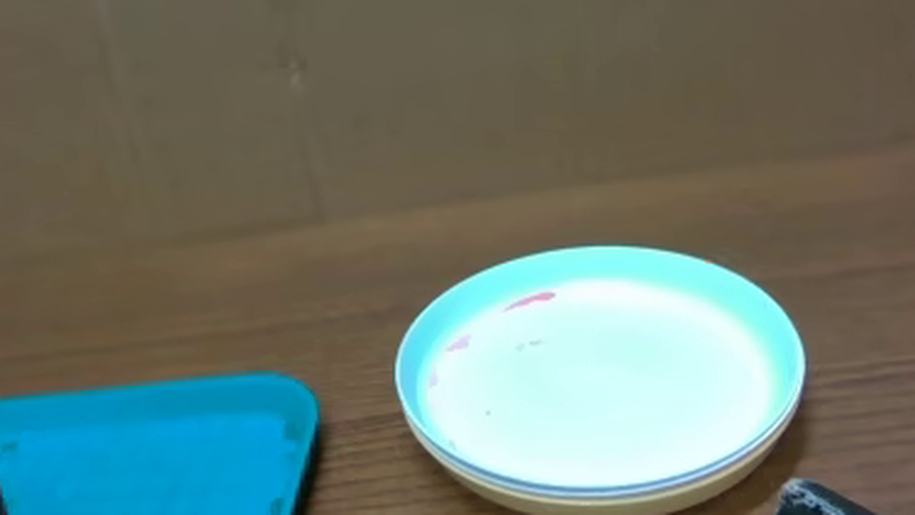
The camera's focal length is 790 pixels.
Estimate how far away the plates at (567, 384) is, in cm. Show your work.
Physical size ≈ 18.0 cm
Endpoints: (396, 384), (803, 384)
Size in the image = 803 − 396 = 407 px
Depth = focal length × physical size ÷ size in the image = 790 × 18.0 ÷ 407 = 34.9 cm
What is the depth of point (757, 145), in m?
0.580
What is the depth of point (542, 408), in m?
0.377
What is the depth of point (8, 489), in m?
0.415
